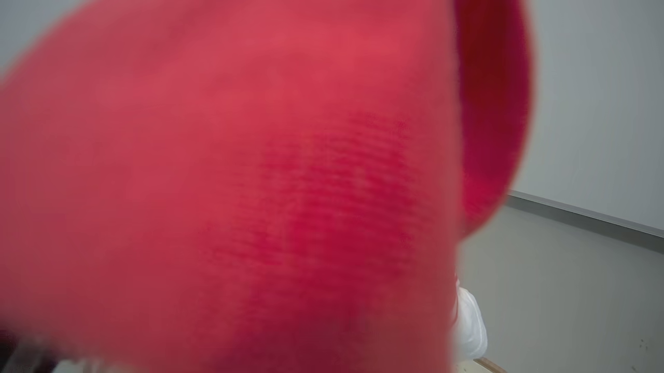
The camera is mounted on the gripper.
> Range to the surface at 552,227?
about 68 cm
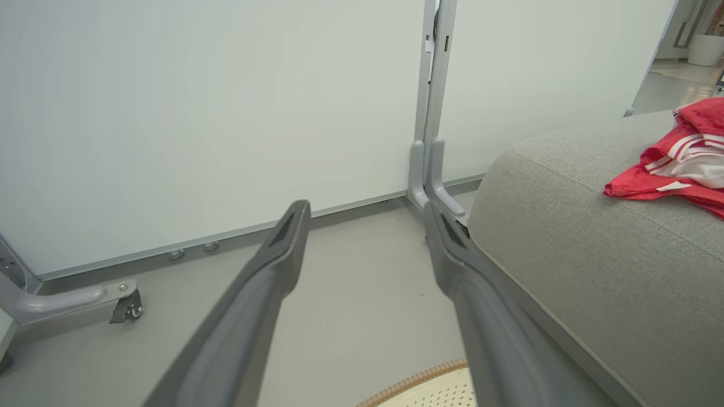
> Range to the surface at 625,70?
about 98 cm
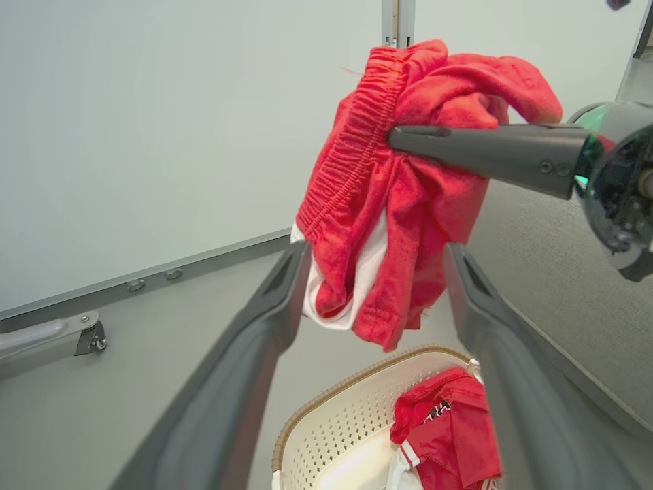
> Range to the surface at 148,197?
about 72 cm
